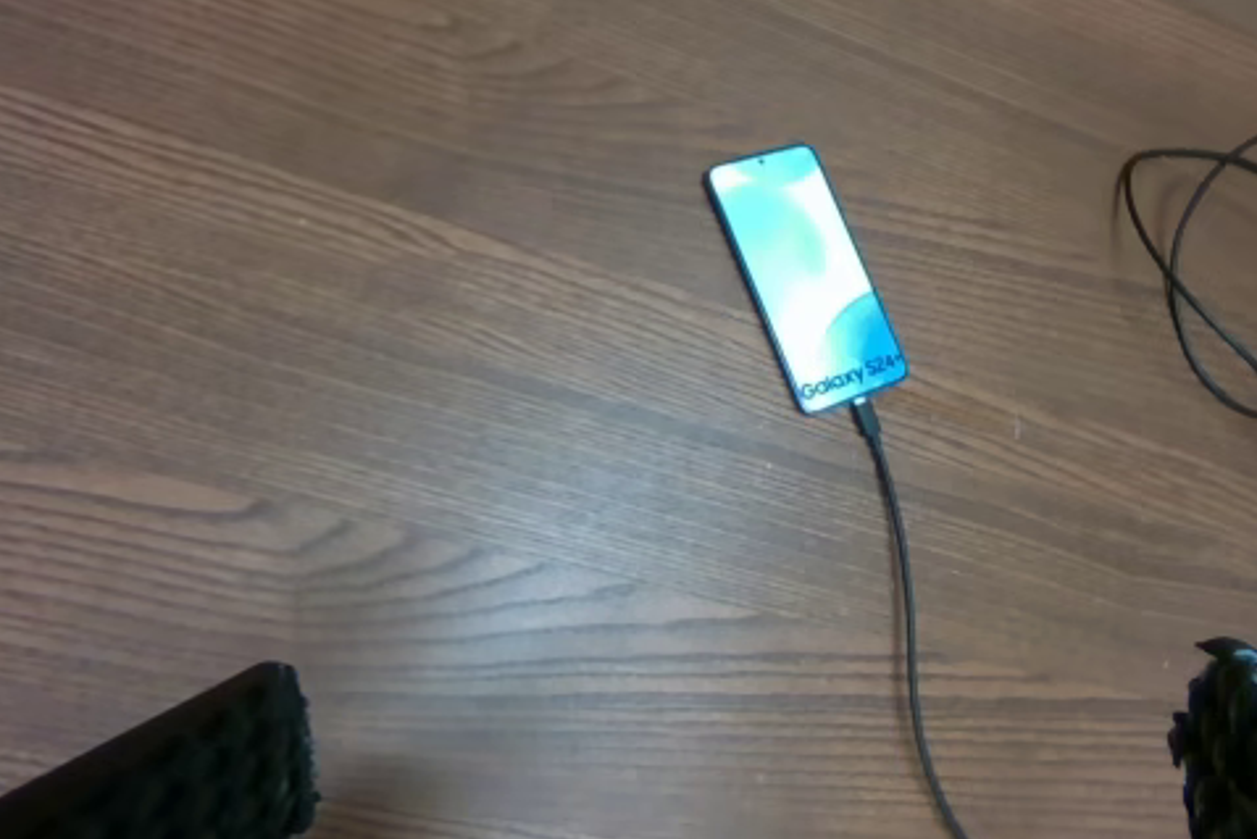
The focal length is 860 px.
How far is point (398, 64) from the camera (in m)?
0.46
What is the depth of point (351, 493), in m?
0.41
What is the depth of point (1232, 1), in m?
0.69
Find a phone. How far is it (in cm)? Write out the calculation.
Location: (769, 193)
Edge pixels: (756, 155), (857, 395)
Size in the image = √((857 − 756)² + (395 − 155)²) = 260 px
Physical size ≈ 15.5 cm
Depth = focal length × physical size / size in the image = 860 × 15.5 / 260 = 51.3 cm
